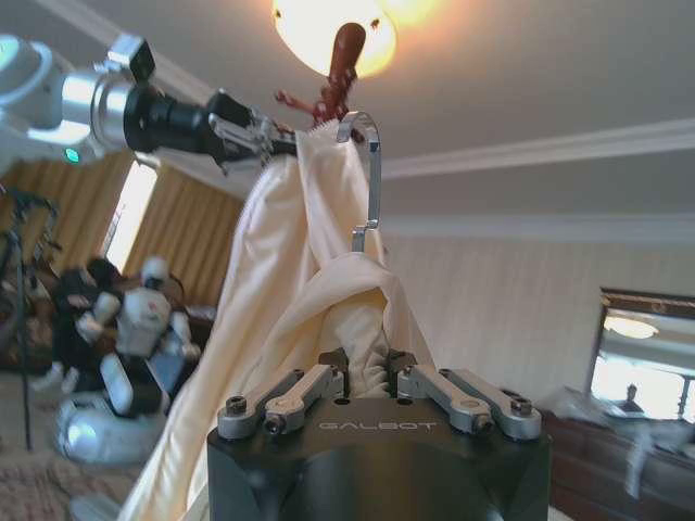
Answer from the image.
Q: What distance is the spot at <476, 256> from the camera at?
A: 4.17 meters
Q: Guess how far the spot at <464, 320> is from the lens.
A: 4.04 meters
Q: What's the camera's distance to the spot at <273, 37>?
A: 2.63 meters
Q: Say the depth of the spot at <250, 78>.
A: 3.19 meters
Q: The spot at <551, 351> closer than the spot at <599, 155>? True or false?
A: false
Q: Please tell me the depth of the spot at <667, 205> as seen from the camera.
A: 2.97 meters
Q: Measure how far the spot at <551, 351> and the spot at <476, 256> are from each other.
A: 1.15 meters
